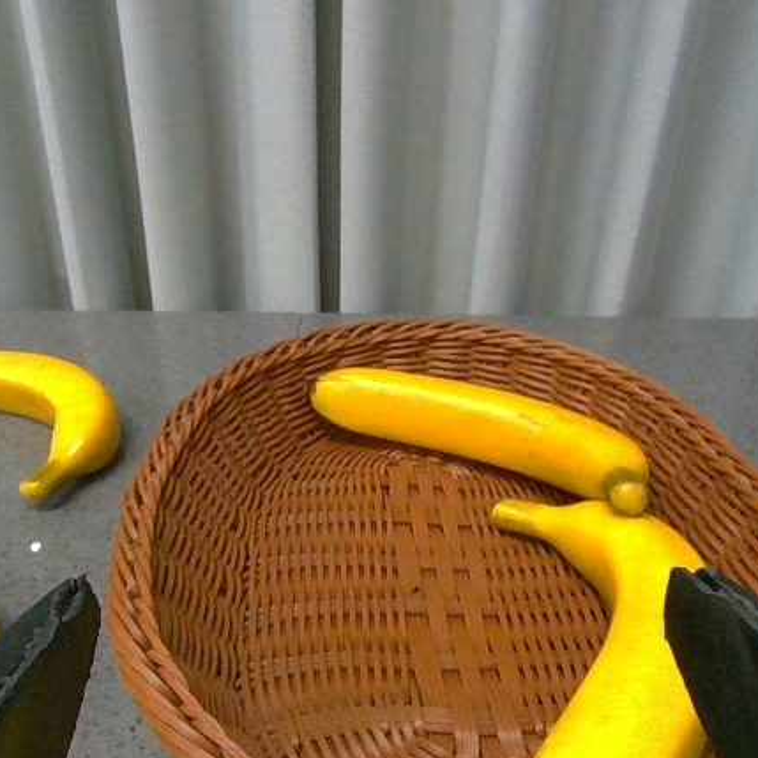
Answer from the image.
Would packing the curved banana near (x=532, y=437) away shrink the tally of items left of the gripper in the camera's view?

No

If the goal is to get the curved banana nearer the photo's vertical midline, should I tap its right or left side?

Right

